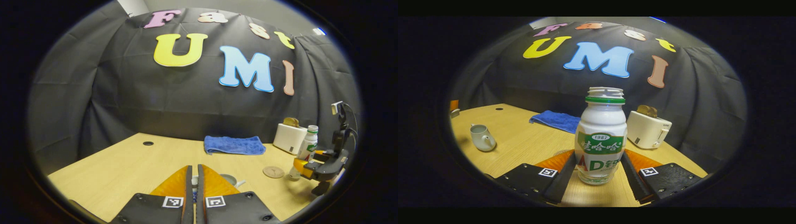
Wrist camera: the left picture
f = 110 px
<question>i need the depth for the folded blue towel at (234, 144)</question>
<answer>0.562m</answer>
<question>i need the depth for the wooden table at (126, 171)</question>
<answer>0.243m</answer>
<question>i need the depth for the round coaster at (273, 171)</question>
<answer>0.293m</answer>
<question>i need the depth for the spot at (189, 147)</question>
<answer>0.566m</answer>
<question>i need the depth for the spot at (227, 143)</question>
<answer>0.562m</answer>
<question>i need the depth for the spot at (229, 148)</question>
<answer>0.523m</answer>
